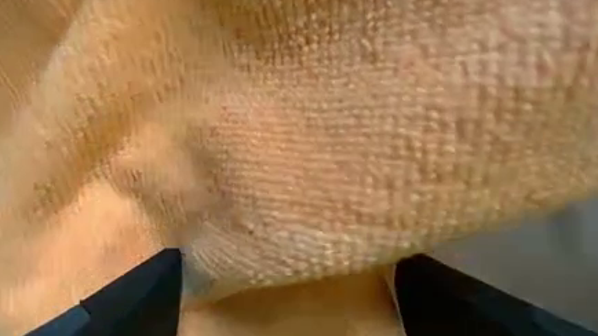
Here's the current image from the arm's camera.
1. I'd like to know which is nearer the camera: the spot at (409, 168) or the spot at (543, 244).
The spot at (409, 168).
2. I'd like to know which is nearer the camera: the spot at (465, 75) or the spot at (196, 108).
The spot at (465, 75).
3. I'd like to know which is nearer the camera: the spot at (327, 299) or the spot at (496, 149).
The spot at (496, 149).
